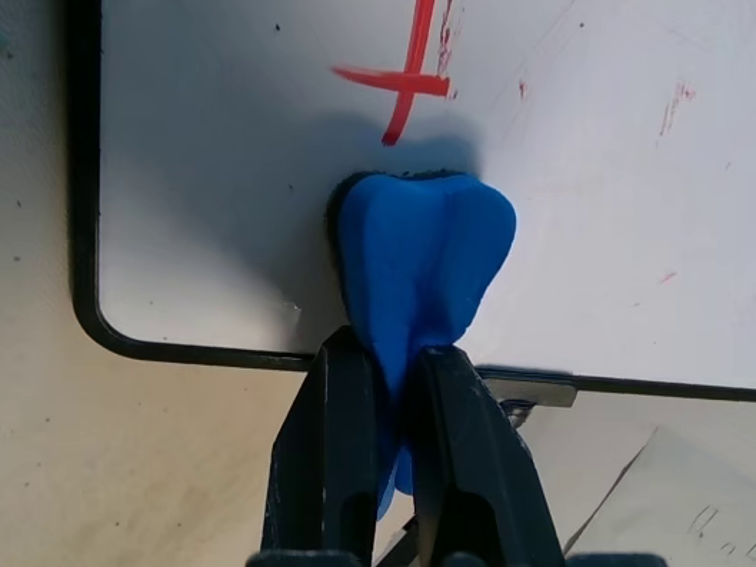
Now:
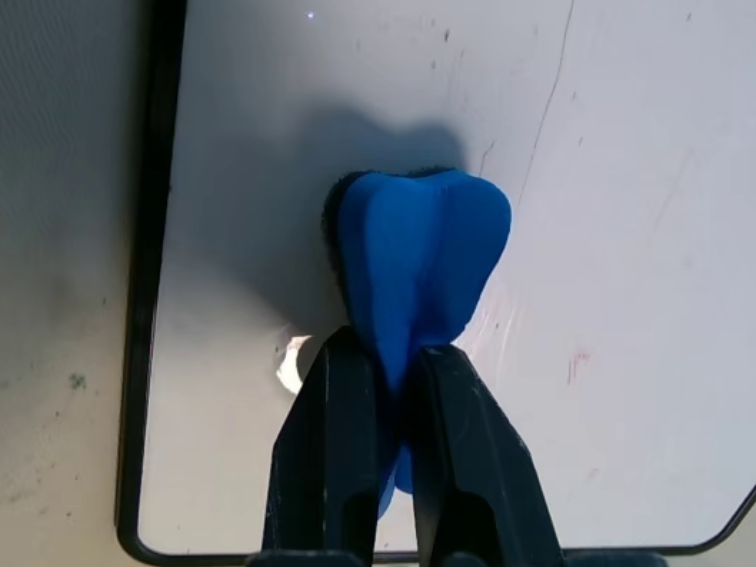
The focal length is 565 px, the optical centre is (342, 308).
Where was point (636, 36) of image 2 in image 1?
out of view
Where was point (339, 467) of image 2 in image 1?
on the gripper
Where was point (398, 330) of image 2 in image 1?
moved
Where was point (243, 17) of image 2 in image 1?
out of view
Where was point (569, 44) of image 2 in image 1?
out of view
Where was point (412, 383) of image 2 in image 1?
on the gripper
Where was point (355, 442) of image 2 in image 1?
on the gripper
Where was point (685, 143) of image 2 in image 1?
out of view
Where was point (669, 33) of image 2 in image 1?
out of view
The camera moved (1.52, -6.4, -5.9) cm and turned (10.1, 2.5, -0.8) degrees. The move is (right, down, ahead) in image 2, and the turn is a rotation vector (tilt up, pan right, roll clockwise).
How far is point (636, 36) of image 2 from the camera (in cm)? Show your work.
Match in image 1: out of view, so can't triangulate
Depth ≈ 14.5 cm
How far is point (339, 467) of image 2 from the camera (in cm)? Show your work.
Match in image 1: it moves with the camera, so can't triangulate
Depth ≈ 8.6 cm
